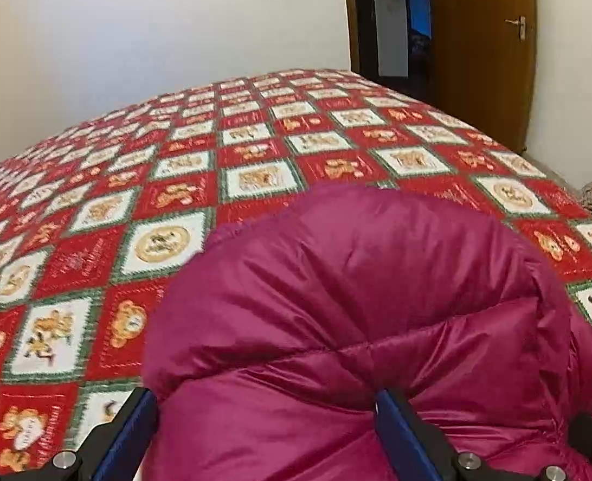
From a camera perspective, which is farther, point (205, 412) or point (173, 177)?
point (173, 177)

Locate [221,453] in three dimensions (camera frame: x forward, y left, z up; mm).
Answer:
(82, 21, -62)

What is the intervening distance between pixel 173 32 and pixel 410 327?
194.4 cm

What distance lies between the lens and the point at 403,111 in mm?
548

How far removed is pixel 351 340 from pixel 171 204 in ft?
0.904

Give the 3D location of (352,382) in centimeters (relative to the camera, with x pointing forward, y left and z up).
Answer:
(10.2, -1.9, -4.6)

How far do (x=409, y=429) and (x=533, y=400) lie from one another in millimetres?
64

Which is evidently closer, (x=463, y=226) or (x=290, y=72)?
(x=463, y=226)

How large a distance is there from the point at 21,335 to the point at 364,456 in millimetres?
276

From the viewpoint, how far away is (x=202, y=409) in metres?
0.093

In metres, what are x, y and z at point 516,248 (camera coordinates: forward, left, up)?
(0.114, -0.090, 0.001)

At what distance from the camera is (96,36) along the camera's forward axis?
132.6 centimetres

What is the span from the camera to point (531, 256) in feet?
0.371

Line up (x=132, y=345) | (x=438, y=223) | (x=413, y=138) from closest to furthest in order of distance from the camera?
(x=438, y=223), (x=132, y=345), (x=413, y=138)

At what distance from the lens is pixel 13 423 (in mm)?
137

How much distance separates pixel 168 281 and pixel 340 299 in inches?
6.87

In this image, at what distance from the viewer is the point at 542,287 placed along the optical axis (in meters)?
0.105

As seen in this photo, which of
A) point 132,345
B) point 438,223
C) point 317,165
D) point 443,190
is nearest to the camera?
point 438,223

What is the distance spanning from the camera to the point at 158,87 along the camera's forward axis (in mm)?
1628

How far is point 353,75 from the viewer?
36.18 inches

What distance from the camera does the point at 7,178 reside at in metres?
0.619

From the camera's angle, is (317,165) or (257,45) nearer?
(317,165)
